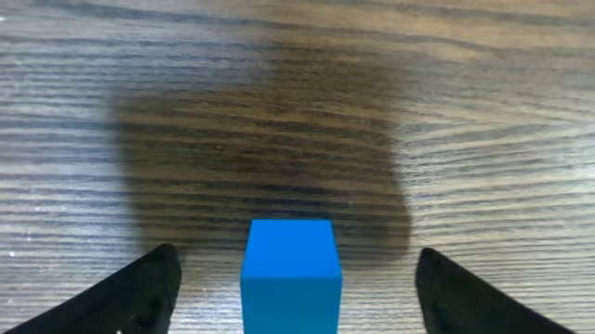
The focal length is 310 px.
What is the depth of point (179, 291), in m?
0.074
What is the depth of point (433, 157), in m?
0.093
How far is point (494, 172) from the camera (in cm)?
9.5
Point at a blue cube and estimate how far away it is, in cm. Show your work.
Location: (292, 277)
Edges: (242, 276), (341, 276)
Span in pixels = 341 − 242 = 99 px
Physical span ≈ 2.4 cm
Distance = focal length × physical span / span in pixels = 310 × 2.4 / 99 = 7.5 cm
